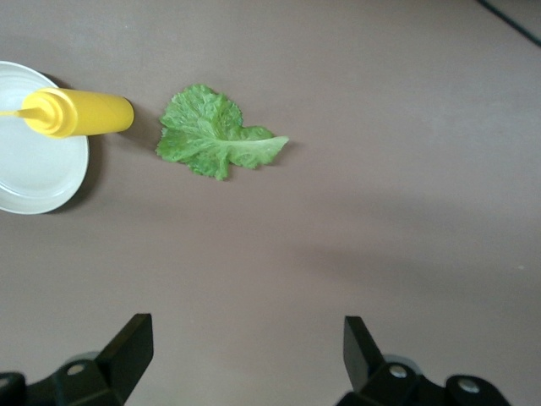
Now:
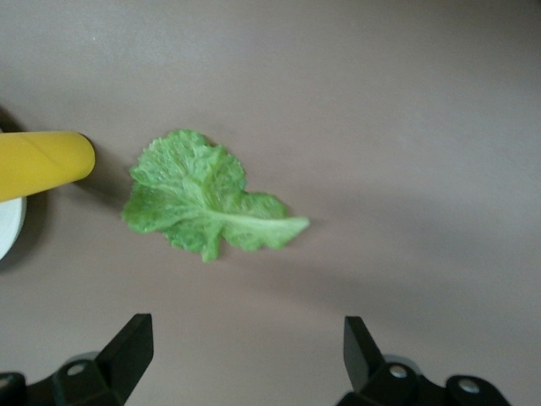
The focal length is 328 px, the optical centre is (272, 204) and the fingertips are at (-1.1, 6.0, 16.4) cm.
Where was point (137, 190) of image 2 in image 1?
[165, 134]
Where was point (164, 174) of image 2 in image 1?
[184, 118]
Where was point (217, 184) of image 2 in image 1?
[222, 123]
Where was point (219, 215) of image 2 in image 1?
[225, 142]
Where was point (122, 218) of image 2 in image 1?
[157, 153]
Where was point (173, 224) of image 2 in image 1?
[194, 154]
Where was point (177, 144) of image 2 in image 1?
[191, 96]
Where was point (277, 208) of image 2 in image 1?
[266, 134]
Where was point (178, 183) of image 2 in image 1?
[194, 124]
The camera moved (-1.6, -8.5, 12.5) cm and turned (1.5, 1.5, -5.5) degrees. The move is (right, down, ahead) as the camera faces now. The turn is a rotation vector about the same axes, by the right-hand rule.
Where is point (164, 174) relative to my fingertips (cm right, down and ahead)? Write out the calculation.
Match in image 1: (184, 118)
Lens distortion: small
Without the rotation = (184, 118) rotated by (-1.5, -1.5, 5.5) degrees = (184, 118)
Shift in y = 118 − 174 = -56 px
Pixels from centre = 118 − 204 = -86 px
Depth = (focal length × move down − pixels from centre × move ahead) / shift = (328 × (-8.5) − (-86) × 12.5) / (-56) = (-2788 − (-1075)) / (-56) = -1713 / (-56) = 30.6 cm
Right of the camera = (x − centre x) × depth / focal length = (164 − 272) × 30.6 / 328 = -10.1 cm
Down from the camera = (y − centre y) × depth / focal length = (174 − 204) × 30.6 / 328 = -2.8 cm
From the fingertips = (right, down, depth) − fingertips = (-10.1, -2.8, 30.6) − (-1.1, 6.0, 16.4) = (-9.0, -8.8, 14.2) cm
Would the fingertips close on that exact spot? no
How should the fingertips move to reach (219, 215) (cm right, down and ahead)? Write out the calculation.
Match in image 1: (225, 142)
Lens distortion: small
Without the rotation = (225, 142) rotated by (-1.5, -1.5, 5.5) degrees = (222, 146)
Shift in y = 146 − 215 = -69 px
Pixels from centre = 146 − 204 = -58 px
Depth = (focal length × move down − pixels from centre × move ahead) / shift = (328 × (-8.5) − (-58) × 12.5) / (-69) = (-2788 − (-725)) / (-69) = -2063 / (-69) = 29.9 cm
Right of the camera = (x − centre x) × depth / focal length = (219 − 272) × 29.9 / 328 = -4.8 cm
Down from the camera = (y − centre y) × depth / focal length = (215 − 204) × 29.9 / 328 = 1.0 cm
From the fingertips = (right, down, depth) − fingertips = (-4.8, 1.0, 29.9) − (-1.1, 6.0, 16.4) = (-3.7, -5.0, 13.5) cm
Would the fingertips close on that exact spot? no
